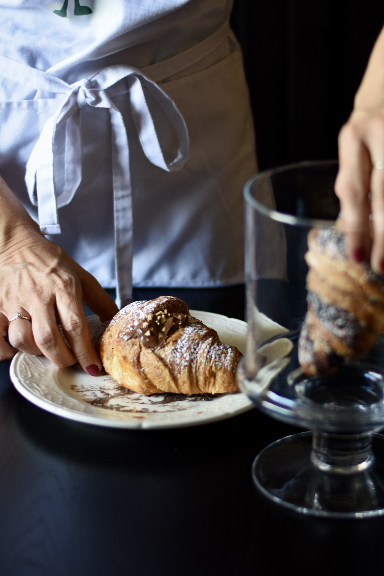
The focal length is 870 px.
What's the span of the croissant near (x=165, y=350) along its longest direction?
12.2 cm, roughly.
